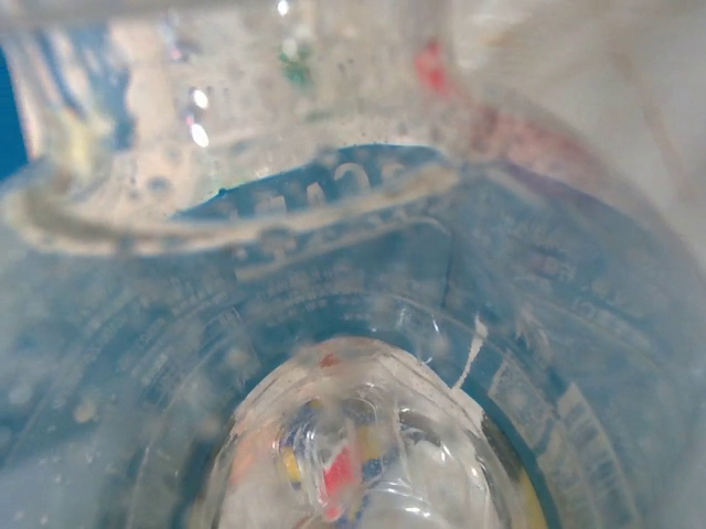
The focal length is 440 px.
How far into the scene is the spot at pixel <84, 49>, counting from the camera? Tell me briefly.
Along the camera's viewing axis, the spot at pixel <84, 49> is 159 millimeters out.
